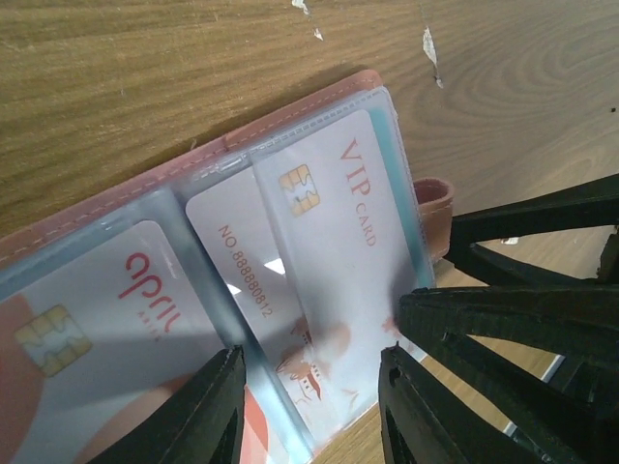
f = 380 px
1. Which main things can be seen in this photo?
Cards, clear-sleeved card holder, black gripper fingers, wooden surface
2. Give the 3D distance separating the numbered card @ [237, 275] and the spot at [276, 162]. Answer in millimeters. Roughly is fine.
28
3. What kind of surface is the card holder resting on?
A wooden surface
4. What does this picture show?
Black gripper fingers reach over an open card holder with clear sleeves containing printed cards, lying on a wooden surface.
